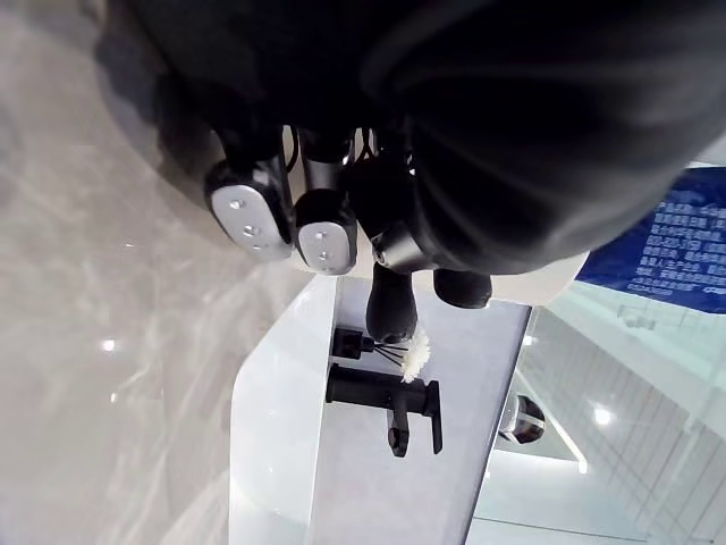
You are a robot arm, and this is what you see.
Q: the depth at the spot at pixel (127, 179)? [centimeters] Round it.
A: 7 centimeters
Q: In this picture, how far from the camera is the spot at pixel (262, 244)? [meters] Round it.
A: 0.11 meters
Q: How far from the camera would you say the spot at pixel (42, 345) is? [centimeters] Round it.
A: 6 centimeters
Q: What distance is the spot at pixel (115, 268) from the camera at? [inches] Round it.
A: 3 inches
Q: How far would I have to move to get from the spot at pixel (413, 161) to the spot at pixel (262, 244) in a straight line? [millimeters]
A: 60 millimeters
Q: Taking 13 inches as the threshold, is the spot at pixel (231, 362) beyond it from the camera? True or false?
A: false
